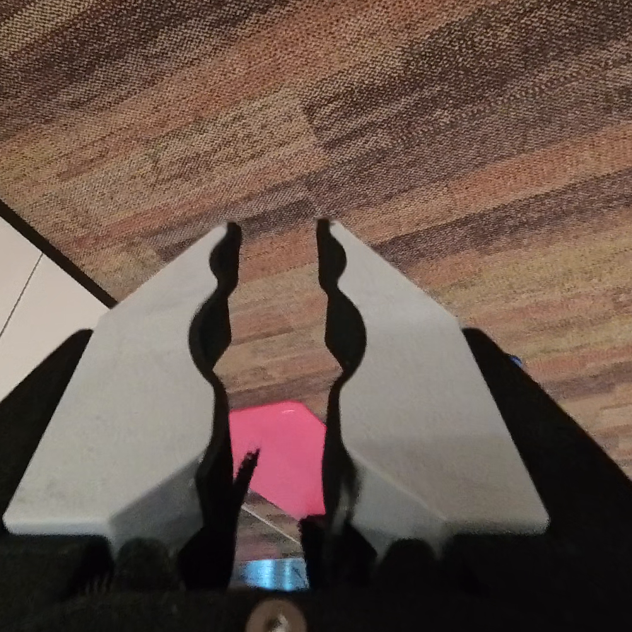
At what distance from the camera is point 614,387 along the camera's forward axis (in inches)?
67.86

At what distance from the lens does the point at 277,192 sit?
43.23 inches

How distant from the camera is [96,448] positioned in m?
0.071

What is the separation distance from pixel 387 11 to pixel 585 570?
2.985 feet

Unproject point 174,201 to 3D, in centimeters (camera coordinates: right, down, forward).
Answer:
(-33.0, -26.3, 111.7)

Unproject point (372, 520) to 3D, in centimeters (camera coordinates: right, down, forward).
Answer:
(0.7, 2.8, 7.2)

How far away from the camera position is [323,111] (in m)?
0.942

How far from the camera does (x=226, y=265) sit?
0.385ft

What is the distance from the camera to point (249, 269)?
4.245 ft

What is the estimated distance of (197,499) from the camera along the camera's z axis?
0.234 ft

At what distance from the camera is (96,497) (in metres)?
0.065

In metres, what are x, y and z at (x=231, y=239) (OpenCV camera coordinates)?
(-0.023, -0.020, 0.130)

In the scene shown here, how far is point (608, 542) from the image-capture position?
0.066 meters

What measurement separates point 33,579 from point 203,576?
0.313m
